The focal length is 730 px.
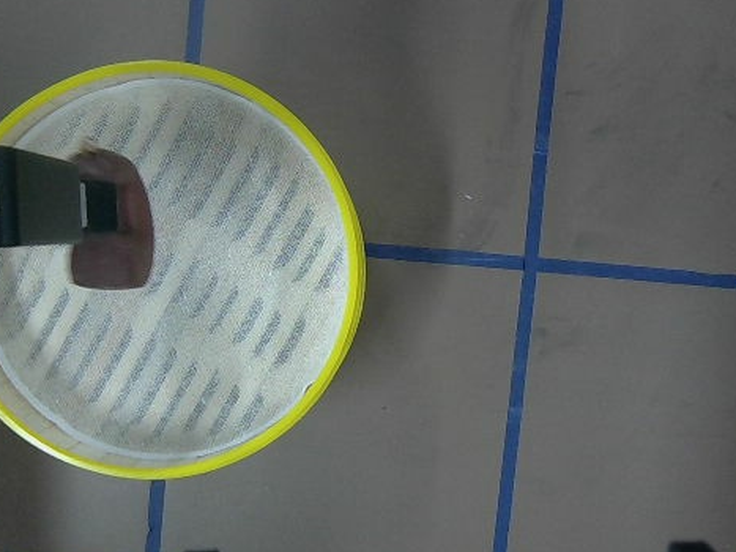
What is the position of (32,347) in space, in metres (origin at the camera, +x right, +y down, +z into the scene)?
(-0.189, 0.041, 0.416)

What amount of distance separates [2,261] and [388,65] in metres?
0.268

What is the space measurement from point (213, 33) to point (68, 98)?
0.475 feet

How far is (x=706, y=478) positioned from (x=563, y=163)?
245 mm

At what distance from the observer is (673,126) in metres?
0.494

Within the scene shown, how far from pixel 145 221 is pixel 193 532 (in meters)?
0.269

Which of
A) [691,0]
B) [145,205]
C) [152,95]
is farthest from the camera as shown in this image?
[691,0]

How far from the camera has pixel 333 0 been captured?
492 mm

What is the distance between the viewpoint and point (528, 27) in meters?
0.492

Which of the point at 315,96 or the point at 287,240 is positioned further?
the point at 315,96

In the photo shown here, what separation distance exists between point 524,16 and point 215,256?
0.264 m

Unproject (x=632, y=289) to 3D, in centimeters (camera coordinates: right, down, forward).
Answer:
(18.4, 0.9, 50.0)

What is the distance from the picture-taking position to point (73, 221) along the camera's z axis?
9.66 inches

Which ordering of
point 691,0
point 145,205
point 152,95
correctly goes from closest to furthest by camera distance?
point 145,205 < point 152,95 < point 691,0

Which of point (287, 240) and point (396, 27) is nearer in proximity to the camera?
point (287, 240)

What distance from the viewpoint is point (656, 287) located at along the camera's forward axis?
0.500 metres

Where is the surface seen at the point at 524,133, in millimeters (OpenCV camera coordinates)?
(106, -97, 495)

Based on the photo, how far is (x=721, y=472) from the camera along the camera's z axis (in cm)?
50.6

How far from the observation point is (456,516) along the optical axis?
509 millimetres

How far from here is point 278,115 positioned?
1.211 feet

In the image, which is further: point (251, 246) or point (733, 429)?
point (733, 429)

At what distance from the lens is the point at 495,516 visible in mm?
508

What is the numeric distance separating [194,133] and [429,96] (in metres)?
0.169
